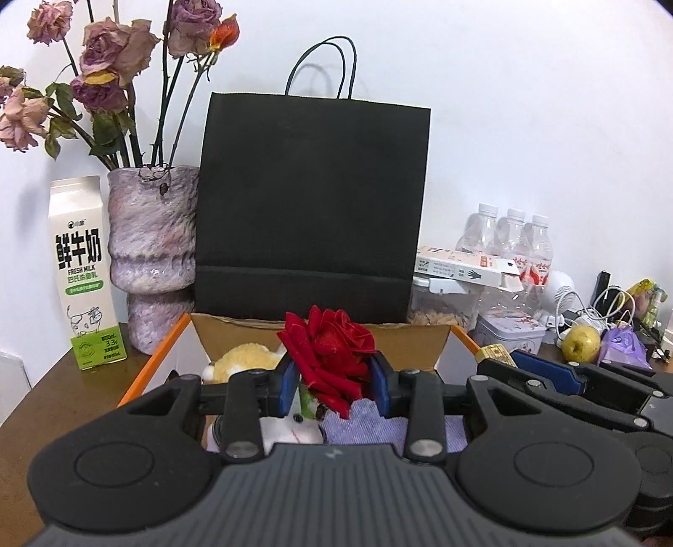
What is the distance between the camera and the box at (168, 349)?
1. 50.1 cm
2. 26.7 cm
Answer: 2
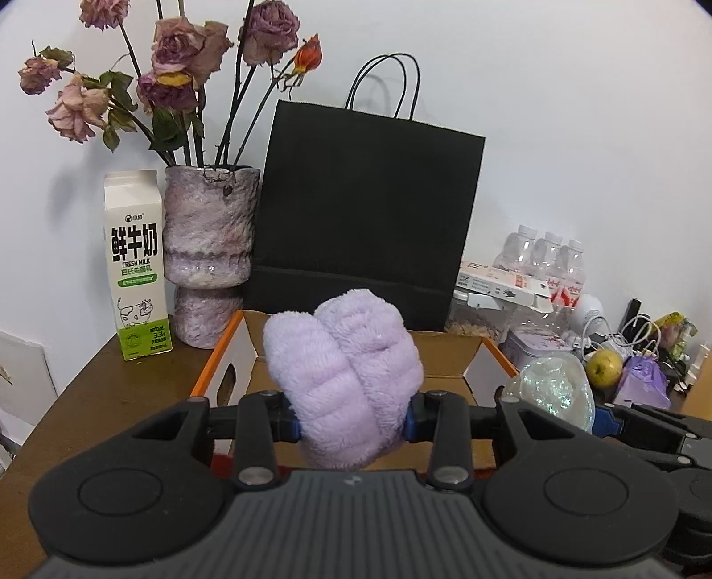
What is the distance between the camera and the open orange cardboard box at (449, 363)?
1. 81.6 cm
2. 43.7 cm
Answer: 2
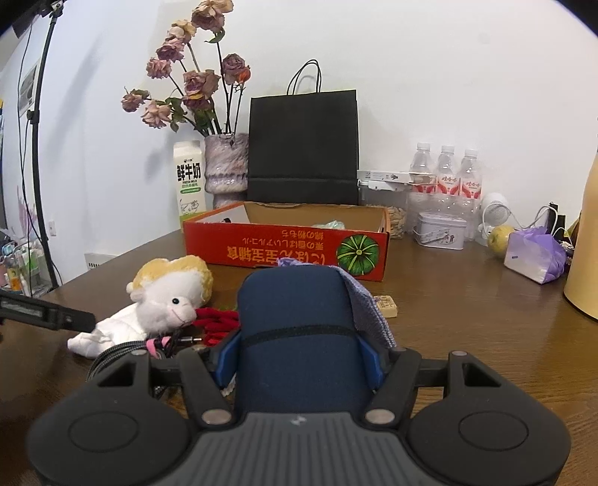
What is the distance between the camera and the tin at (441, 230)?
1. 129.7 cm
2. 81.9 cm
3. 51.7 cm
4. 32.6 cm
Answer: 3
